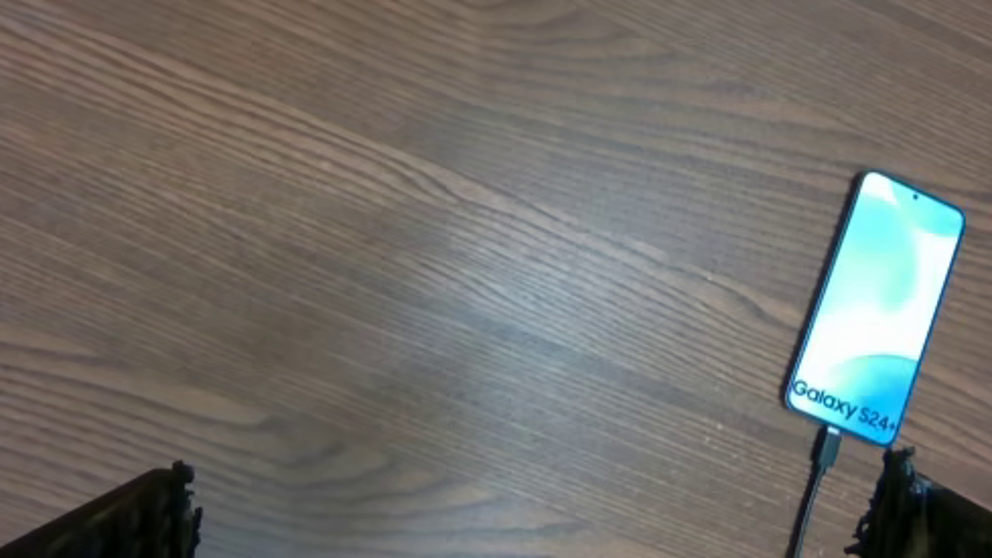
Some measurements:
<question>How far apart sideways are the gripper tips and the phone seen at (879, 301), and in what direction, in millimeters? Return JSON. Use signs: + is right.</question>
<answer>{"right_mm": 223}</answer>
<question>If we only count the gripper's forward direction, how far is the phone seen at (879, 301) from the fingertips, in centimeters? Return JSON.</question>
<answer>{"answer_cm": 28.1}</answer>
